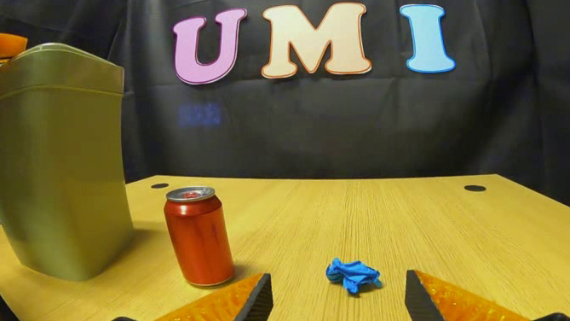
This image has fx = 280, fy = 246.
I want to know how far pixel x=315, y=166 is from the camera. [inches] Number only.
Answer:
34
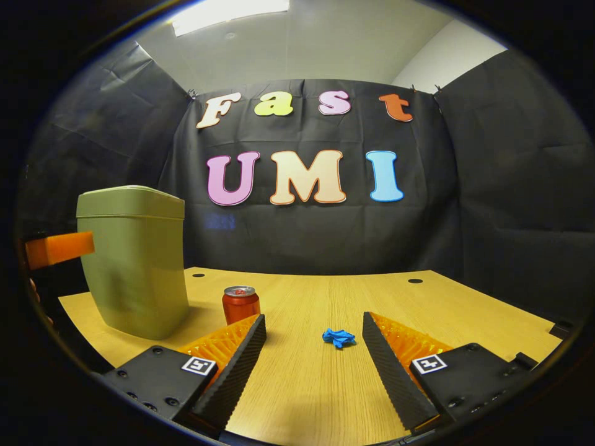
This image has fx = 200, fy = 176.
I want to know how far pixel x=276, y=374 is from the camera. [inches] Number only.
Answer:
8
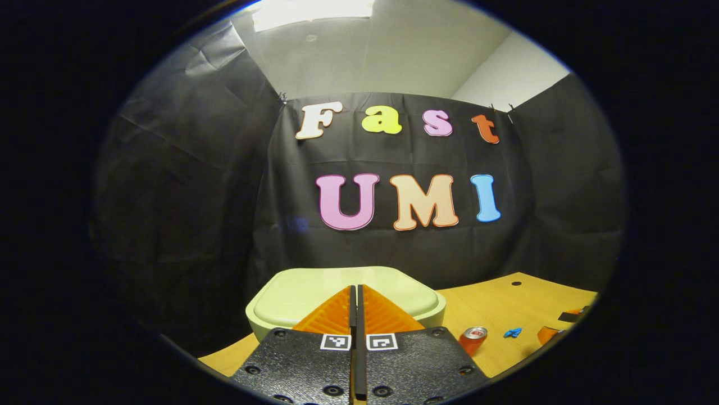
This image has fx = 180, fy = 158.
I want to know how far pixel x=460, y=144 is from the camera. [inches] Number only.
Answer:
32
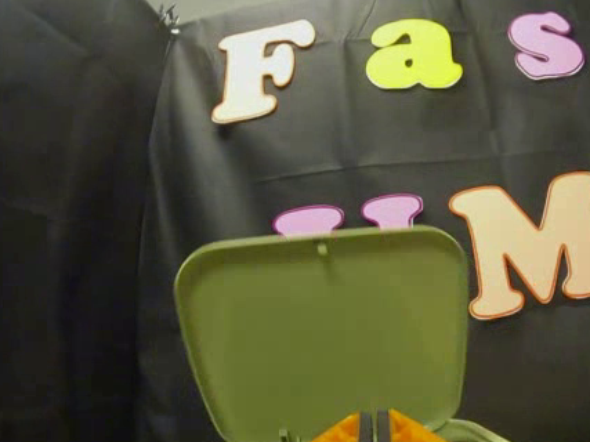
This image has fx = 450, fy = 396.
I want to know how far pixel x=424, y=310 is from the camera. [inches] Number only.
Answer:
11
